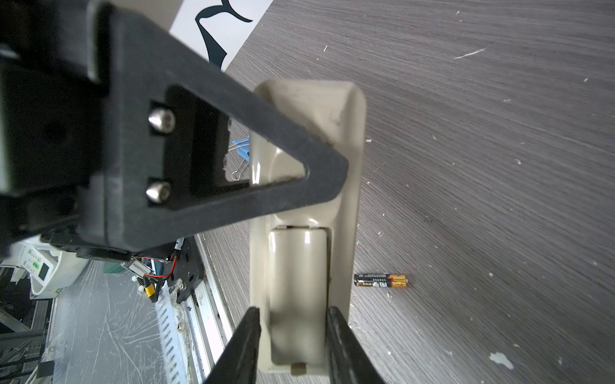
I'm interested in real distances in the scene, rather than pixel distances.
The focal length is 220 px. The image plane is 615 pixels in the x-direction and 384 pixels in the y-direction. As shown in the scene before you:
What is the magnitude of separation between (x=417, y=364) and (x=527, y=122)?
0.20 metres

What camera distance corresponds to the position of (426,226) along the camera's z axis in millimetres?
185

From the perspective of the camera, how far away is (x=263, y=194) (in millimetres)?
78

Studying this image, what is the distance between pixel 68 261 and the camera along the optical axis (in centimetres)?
53.5

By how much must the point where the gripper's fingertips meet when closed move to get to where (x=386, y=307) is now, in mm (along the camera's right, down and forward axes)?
(80, 39, 89)

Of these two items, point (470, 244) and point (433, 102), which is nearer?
point (470, 244)

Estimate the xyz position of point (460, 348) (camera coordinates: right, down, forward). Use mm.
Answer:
(118, 101, 152)

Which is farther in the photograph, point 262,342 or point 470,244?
point 470,244

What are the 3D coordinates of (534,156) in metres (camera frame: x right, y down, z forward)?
(0.180, -0.027, 0.161)

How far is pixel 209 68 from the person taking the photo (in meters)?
0.06

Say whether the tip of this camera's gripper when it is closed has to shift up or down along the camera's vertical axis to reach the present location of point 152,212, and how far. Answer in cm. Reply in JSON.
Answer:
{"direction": "up", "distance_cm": 4.5}

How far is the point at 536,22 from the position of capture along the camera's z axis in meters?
0.19

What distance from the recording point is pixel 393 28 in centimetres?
26.9

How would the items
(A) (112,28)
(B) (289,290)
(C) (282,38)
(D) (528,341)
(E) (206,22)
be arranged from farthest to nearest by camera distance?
1. (E) (206,22)
2. (C) (282,38)
3. (D) (528,341)
4. (B) (289,290)
5. (A) (112,28)

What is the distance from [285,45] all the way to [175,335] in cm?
47.5

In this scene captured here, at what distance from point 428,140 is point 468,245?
9.4 cm

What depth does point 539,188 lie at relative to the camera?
15.4 centimetres

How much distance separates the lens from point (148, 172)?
0.220 ft

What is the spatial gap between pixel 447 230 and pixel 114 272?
0.58m

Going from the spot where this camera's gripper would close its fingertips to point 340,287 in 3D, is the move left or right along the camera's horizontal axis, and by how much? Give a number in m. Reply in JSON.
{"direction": "right", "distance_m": 0.022}

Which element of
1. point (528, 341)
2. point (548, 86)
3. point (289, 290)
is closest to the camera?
point (289, 290)

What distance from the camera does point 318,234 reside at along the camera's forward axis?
0.285ft

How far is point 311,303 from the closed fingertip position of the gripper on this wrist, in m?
0.01

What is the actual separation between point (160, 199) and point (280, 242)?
0.147ft

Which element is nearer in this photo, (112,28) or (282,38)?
(112,28)

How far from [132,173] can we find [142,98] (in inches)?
0.82

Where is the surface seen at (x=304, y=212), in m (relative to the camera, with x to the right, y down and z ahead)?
(0.005, 0.007, 0.088)
